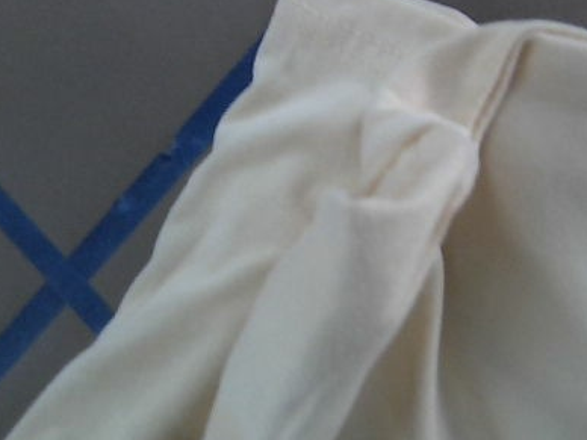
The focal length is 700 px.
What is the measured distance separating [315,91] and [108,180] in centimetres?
7.2

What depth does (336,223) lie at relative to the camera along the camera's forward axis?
0.554 ft

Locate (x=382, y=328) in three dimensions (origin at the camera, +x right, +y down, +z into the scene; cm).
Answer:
(2.1, 2.6, 17.0)

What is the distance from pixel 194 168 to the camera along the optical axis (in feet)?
0.681

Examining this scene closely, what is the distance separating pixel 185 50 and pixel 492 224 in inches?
3.96

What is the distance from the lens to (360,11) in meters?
0.182

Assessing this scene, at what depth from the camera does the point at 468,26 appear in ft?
0.577

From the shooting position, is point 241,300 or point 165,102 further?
point 165,102

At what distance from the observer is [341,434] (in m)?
0.181

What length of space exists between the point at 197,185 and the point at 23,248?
65mm

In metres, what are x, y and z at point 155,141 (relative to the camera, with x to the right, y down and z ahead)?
(-0.041, -0.023, 0.209)

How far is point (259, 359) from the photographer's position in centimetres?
17.0

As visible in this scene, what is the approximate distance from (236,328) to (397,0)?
0.095 meters

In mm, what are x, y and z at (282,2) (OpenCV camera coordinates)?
(-3, -60, 191)

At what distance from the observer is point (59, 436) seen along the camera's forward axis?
0.199 metres

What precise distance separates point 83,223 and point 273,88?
7.4cm

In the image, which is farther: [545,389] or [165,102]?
[165,102]

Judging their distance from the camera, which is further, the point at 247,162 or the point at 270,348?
the point at 247,162

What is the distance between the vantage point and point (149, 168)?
0.698 ft

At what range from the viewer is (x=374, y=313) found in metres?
0.169

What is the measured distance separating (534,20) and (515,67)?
0.62 inches
